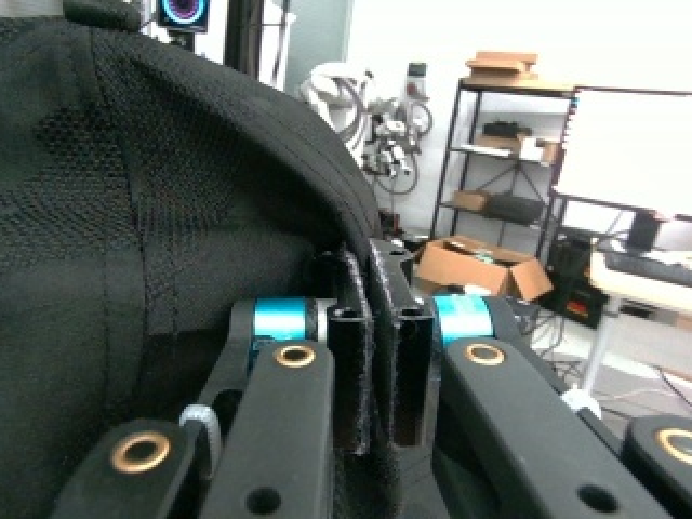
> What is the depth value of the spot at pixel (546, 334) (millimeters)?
2504 mm.
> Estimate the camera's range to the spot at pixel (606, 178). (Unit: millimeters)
1599 mm.
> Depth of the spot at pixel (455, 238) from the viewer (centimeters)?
318.3 cm.
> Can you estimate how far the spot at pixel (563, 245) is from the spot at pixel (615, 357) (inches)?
27.8 in.
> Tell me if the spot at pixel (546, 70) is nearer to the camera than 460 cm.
Yes.
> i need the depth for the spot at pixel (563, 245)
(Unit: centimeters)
281.0 cm.
